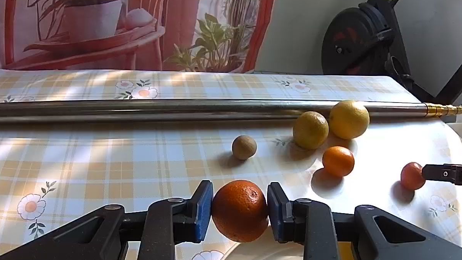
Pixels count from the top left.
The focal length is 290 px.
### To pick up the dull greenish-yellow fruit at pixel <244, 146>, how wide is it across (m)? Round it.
roughly 0.03 meters

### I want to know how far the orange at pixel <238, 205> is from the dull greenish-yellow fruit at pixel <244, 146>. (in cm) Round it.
Estimated: 19 centimeters.

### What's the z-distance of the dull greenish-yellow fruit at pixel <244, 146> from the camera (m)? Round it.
About 0.32 meters.

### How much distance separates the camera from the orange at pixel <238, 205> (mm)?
Approximately 130 millimeters.

